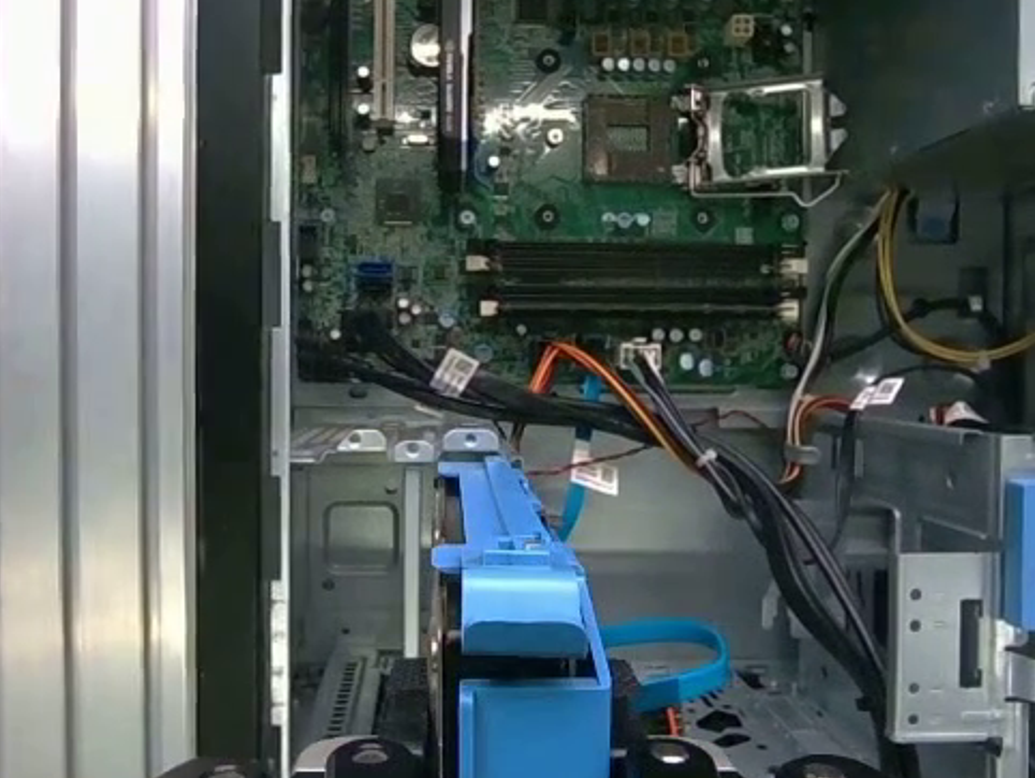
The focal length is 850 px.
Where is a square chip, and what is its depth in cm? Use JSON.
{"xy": [630, 132], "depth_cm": 40.9}
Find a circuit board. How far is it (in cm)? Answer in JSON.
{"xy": [494, 56], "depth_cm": 40.8}
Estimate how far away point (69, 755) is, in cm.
42.4
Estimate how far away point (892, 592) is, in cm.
27.1
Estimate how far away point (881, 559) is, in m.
0.420
